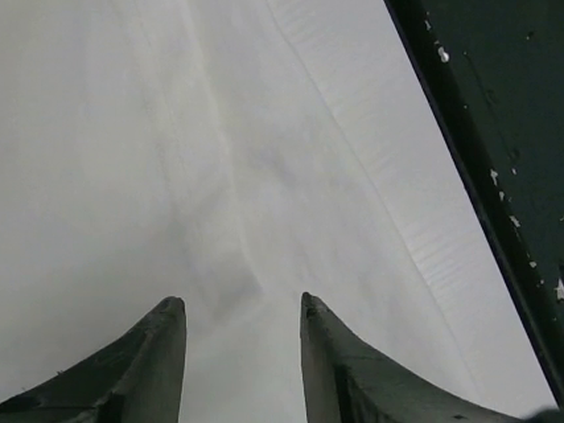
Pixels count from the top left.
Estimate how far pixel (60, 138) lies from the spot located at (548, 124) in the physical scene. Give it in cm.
19.2
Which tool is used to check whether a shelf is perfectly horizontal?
A spirit level
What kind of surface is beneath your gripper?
A pale, lightly creased sheet of fabric-like material covers most of the view, beside a dark, chipped surface.
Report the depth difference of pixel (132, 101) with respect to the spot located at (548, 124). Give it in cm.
-5.2
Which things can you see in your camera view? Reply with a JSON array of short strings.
["two dark gripper fingers", "pale creased sheet", "dark surface with chipped paint"]
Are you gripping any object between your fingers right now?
No, my two dark fingers are apart with no separate object between them.
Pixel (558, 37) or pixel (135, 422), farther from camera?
pixel (558, 37)
